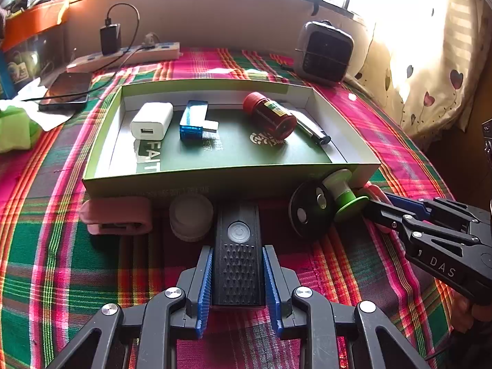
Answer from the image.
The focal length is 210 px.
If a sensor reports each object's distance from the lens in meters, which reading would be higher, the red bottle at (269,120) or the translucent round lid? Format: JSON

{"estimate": "the red bottle"}

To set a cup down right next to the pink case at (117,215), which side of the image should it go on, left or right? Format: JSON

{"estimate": "left"}

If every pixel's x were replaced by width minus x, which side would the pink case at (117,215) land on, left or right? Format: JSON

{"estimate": "right"}

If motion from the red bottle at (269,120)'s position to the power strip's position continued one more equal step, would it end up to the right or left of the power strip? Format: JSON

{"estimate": "left"}

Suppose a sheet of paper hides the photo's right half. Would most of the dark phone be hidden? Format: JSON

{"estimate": "no"}

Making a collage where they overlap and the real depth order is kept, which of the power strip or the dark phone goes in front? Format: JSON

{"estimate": "the dark phone"}

